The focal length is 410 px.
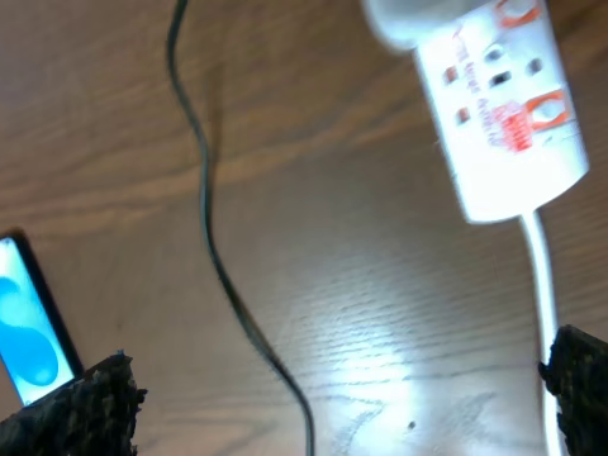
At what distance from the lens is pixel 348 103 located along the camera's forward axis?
9.99 inches

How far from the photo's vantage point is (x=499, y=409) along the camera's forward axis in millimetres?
263

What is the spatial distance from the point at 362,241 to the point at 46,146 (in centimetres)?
25.6

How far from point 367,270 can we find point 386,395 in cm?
9.2

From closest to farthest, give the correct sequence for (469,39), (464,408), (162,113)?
(469,39)
(464,408)
(162,113)

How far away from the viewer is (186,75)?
28.1cm

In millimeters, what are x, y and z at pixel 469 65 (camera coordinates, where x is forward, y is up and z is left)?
(207, 84, -86)

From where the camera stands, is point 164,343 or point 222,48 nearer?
point 222,48

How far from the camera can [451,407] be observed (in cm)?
27.2

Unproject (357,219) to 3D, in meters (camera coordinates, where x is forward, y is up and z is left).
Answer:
(0.266, 0.005, -0.035)

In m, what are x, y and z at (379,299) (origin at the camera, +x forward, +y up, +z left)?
(0.272, -0.048, -0.051)

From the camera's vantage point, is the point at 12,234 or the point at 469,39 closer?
the point at 469,39

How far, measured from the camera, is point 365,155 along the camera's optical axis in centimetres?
25.7

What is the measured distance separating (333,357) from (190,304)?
0.12m

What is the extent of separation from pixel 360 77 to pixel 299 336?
0.18 m

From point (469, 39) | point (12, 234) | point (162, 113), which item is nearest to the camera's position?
point (469, 39)

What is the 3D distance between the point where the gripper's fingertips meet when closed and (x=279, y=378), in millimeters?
227

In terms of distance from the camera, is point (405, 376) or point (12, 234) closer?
point (405, 376)

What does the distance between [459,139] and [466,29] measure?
55 mm

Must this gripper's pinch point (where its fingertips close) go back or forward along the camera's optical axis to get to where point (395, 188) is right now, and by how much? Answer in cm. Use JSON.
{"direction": "forward", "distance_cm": 16.0}

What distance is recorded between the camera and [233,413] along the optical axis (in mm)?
326

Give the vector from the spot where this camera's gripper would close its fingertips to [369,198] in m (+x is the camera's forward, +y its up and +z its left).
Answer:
(0.166, 0.053, -0.037)

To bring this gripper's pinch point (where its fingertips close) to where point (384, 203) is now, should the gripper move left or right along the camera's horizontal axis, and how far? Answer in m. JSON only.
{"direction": "right", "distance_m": 0.047}

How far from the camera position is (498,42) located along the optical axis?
0.20m

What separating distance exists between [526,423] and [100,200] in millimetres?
341

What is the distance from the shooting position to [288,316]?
29.5 centimetres

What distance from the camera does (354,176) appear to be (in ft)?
0.86
